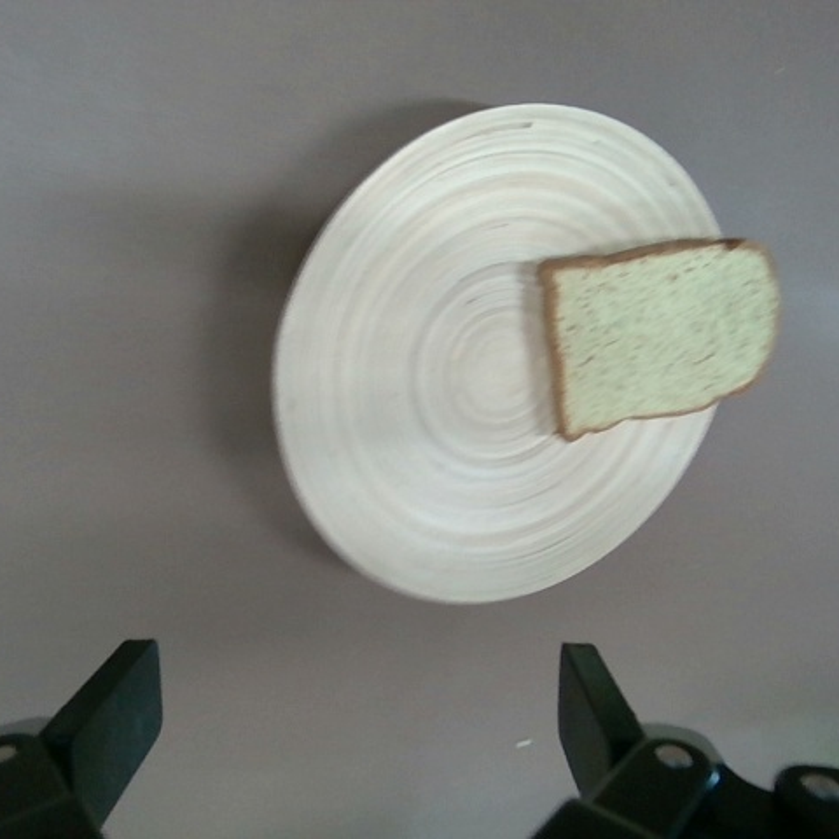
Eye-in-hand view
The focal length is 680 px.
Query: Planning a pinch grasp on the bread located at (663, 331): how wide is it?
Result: 14.4 cm.
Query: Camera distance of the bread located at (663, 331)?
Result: 42.2 cm.
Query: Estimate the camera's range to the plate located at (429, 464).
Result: 43.2 cm.
